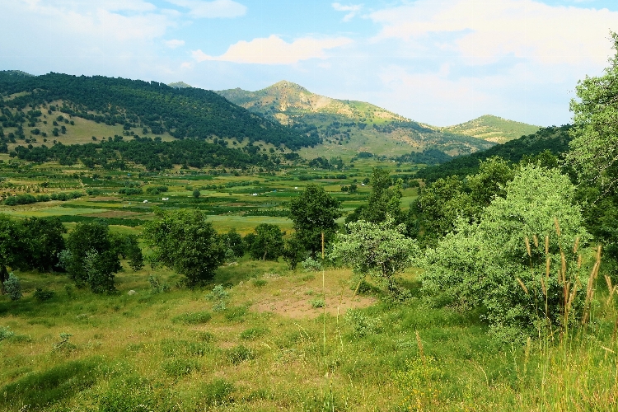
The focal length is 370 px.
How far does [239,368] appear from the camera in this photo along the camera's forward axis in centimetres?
1502

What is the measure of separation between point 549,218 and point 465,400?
24.9 feet

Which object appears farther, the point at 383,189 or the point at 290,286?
the point at 383,189

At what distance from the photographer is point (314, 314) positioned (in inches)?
948

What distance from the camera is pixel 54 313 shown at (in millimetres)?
33878

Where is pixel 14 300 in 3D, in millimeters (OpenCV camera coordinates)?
(-32717, 10504, 38463)

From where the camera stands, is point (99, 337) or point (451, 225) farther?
point (451, 225)

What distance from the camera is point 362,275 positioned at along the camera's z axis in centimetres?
2480

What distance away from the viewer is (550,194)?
57.8ft

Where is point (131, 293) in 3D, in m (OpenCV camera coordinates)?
(-20.34, 10.07, 40.42)

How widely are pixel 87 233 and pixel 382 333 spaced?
46824mm

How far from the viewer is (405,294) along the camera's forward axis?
78.9ft

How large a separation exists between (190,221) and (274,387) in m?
34.9

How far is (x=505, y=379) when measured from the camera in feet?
33.2

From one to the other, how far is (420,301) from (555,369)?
18.3 meters

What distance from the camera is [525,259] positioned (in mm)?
13803

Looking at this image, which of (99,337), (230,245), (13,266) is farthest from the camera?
(230,245)

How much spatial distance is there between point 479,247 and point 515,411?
36.5 ft

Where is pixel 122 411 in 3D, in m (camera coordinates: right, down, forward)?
(-4.17, 4.59, 7.81)

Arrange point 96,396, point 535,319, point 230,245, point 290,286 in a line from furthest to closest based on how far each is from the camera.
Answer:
point 230,245 > point 290,286 > point 535,319 > point 96,396

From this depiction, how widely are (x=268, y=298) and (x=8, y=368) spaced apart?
17015 mm

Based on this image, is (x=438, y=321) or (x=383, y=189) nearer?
(x=438, y=321)

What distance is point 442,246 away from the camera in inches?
726
